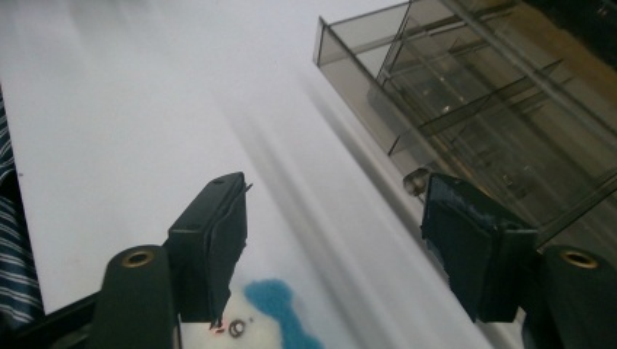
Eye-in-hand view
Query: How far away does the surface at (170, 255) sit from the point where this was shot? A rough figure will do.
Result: 7 centimeters.
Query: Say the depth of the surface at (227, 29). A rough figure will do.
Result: 30 centimeters.
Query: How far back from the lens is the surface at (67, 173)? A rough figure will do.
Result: 20 centimeters.
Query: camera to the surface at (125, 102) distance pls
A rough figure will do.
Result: 24 centimeters.
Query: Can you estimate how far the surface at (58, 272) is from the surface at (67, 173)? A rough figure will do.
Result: 6 centimeters.
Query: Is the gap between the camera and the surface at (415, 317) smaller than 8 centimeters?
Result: No.
